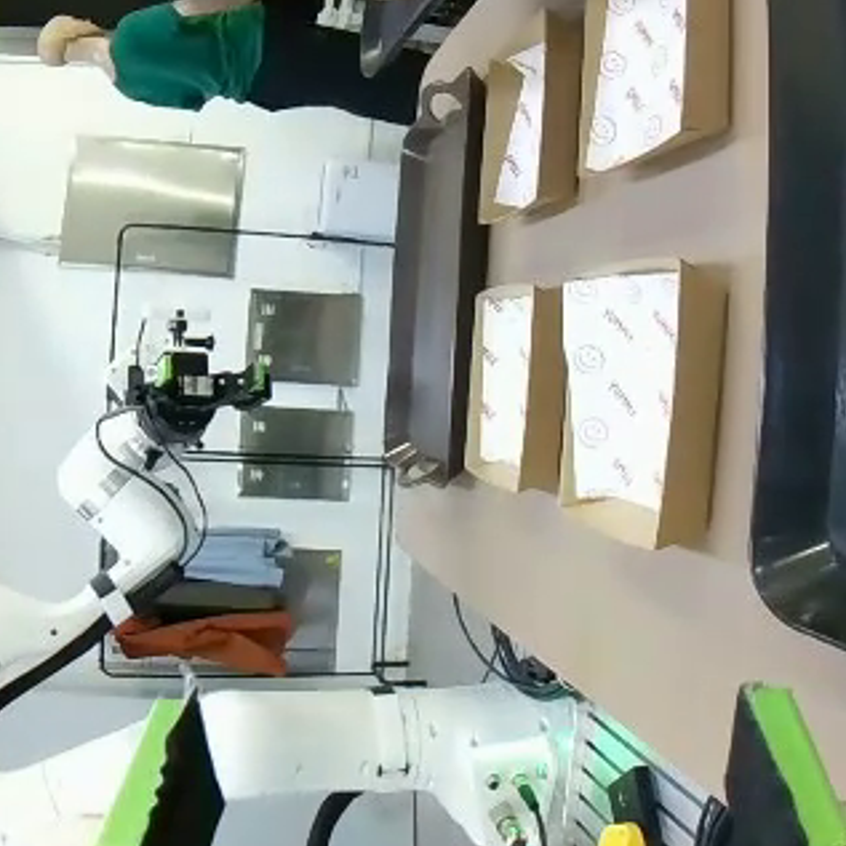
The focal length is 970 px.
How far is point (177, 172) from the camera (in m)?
4.09
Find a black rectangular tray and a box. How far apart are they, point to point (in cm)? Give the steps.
Black rectangular tray: at (441, 396), depth ≈ 90.8 cm
Box: at (673, 516), depth ≈ 46.4 cm
Offset across the image ≈ 14.5 cm
Depth offset = 90.8 - 46.4 = 44.4 cm
Distance = sqrt(offset across the image^2 + depth offset^2) = sqrt(14.5^2 + 44.4^2) = 46.7 cm
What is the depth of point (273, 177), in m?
4.20
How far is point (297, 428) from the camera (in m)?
4.25
